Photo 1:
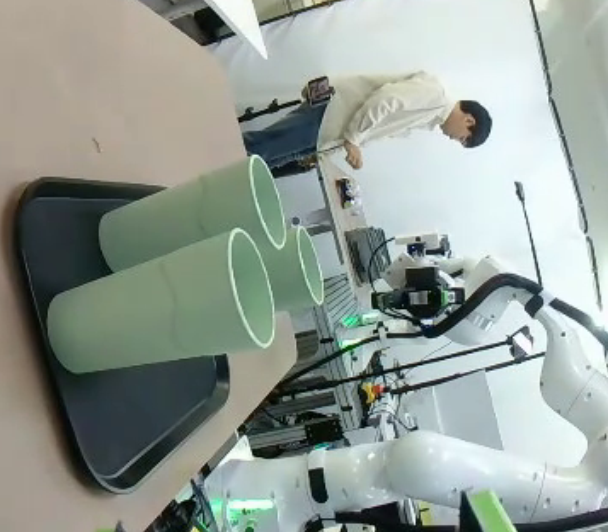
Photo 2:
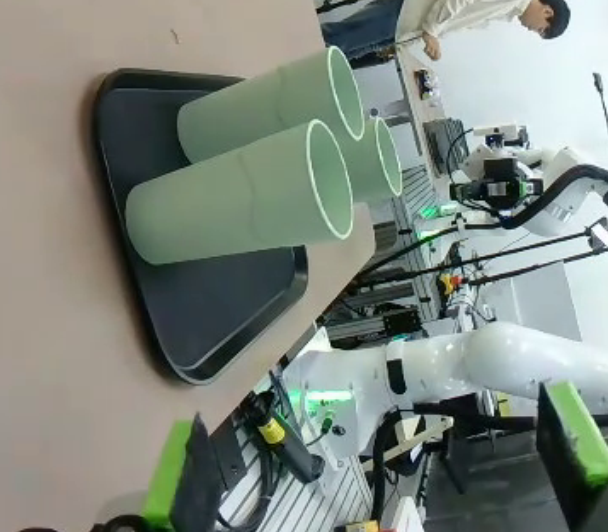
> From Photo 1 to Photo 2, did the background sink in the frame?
No
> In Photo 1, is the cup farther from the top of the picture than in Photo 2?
Yes
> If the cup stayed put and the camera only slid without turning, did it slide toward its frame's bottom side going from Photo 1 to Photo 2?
Yes
